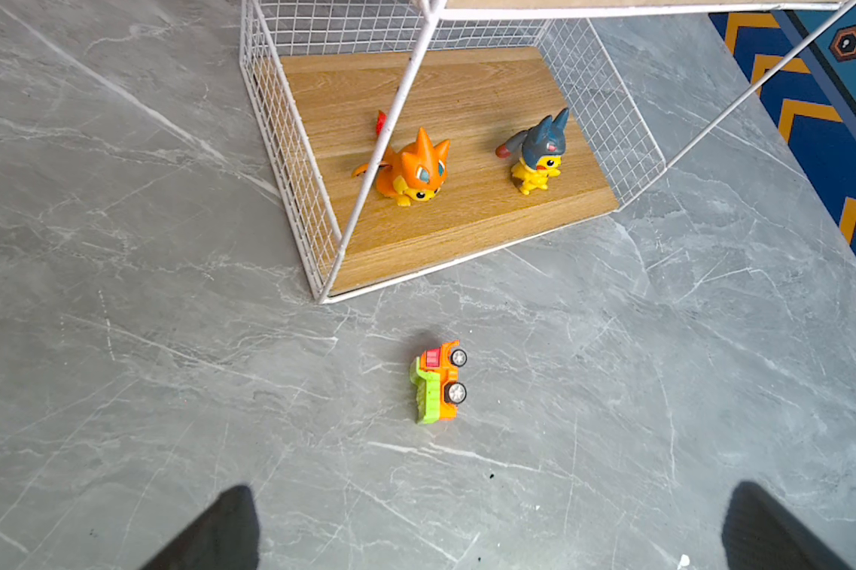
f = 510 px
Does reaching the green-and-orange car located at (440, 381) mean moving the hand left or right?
Pretty sure it's left.
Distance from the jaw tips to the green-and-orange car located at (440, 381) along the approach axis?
Still 0.193 metres.
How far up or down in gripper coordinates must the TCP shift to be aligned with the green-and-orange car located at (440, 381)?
Move the gripper 0.147 metres down.
